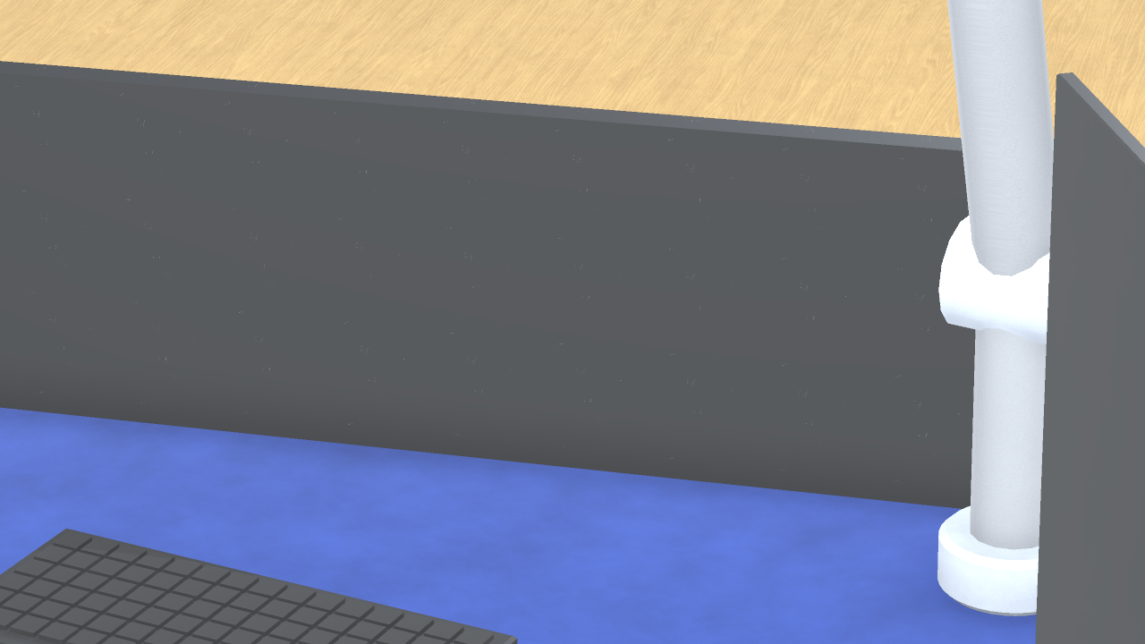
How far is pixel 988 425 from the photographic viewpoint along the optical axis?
206.4 cm

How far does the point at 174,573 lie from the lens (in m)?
2.117

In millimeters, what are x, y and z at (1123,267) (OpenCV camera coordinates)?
(230, -23, 1555)

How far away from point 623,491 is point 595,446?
0.123ft

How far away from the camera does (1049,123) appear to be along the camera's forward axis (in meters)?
1.977

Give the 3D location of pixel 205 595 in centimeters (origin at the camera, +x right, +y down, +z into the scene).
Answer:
(-20.6, 15.3, 209.1)

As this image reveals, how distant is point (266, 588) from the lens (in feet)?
6.881

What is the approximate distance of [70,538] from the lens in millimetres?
2158

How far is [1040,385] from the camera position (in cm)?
204.8

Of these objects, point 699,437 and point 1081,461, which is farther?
point 699,437

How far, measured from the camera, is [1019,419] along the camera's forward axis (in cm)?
205.4

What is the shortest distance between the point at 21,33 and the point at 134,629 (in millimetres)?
3346

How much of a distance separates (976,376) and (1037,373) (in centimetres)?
3.7

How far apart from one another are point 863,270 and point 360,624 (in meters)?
0.364

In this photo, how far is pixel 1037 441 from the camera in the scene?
81.14 inches

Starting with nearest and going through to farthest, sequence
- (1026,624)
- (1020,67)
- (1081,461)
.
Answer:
(1081,461)
(1020,67)
(1026,624)

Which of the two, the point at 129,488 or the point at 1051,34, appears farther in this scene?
the point at 1051,34

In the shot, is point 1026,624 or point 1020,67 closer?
point 1020,67

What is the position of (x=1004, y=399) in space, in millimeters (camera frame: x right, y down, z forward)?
(237, 43, 2051)

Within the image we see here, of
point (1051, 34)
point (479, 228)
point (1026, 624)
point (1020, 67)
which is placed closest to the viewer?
point (1020, 67)

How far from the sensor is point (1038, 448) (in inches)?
81.23

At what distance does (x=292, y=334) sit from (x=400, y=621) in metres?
0.288

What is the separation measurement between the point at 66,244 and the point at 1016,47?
66.4 cm
